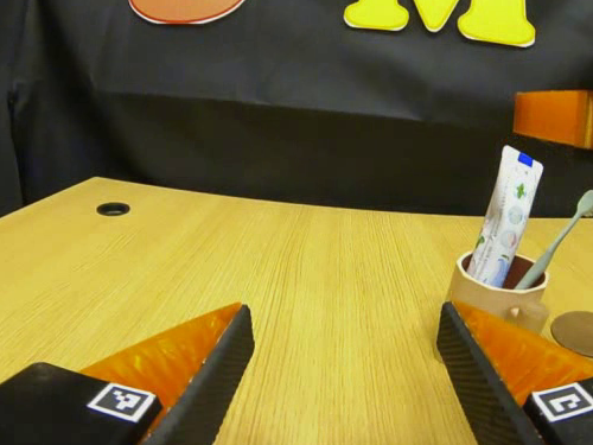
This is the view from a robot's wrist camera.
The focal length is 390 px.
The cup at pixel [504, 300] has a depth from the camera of 0.22 metres.
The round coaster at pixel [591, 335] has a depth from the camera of 0.27 metres.
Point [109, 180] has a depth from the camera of 0.65 metres.
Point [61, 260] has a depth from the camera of 0.37 metres.
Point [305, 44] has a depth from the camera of 0.54 metres.
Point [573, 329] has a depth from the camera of 0.28 metres.
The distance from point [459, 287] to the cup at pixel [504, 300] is 0.04 metres.
